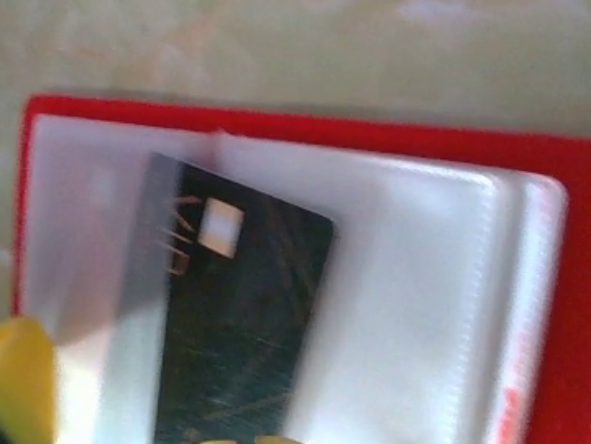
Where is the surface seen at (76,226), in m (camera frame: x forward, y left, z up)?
(0.172, 0.061, -0.001)

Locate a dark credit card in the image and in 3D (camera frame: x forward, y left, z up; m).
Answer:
(237,301), at (0.143, 0.013, -0.018)

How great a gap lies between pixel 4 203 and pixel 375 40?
0.131 meters

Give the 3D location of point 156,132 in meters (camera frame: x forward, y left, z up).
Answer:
(0.155, 0.034, 0.022)

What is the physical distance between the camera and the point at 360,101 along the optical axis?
0.441ft

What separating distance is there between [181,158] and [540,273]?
3.18 inches

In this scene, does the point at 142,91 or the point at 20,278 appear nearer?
the point at 142,91

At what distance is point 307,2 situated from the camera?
5.49 inches

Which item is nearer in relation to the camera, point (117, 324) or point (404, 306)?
point (404, 306)

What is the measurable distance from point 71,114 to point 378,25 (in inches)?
3.49

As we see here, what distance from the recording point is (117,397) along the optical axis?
0.165 m

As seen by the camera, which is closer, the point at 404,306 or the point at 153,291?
the point at 404,306

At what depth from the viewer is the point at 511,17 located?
119 mm

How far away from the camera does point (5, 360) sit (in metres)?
0.144

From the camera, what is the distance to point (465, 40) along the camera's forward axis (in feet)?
0.404

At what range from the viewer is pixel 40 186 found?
179 millimetres

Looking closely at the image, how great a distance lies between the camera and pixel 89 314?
0.557 feet

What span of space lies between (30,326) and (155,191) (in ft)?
0.162
